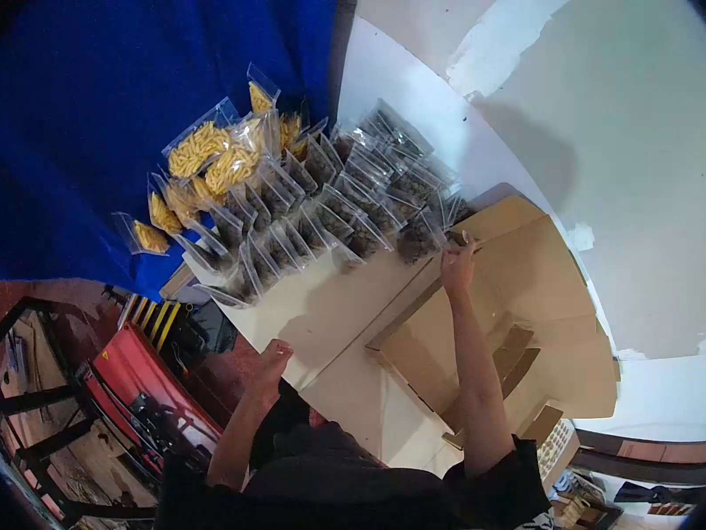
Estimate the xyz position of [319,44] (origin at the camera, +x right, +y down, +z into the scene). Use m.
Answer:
(-0.080, -0.500, 0.465)

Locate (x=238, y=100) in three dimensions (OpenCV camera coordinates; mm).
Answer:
(-293, -410, 551)

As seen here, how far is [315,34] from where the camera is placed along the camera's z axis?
17.42 inches

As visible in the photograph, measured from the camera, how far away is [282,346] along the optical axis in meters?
0.534

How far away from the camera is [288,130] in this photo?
69.2 cm

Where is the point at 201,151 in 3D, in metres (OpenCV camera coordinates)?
(-0.366, -0.270, 0.541)

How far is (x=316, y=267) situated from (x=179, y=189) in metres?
0.418

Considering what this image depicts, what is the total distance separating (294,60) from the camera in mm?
509

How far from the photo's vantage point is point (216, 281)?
560 millimetres

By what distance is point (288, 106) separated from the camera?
0.653 m

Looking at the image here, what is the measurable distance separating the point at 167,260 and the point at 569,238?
3.526ft

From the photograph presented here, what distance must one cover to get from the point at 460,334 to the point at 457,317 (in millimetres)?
33

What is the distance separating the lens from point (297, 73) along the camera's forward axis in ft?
1.813

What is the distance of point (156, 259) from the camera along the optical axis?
0.695 meters

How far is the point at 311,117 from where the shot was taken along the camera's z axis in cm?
68.0
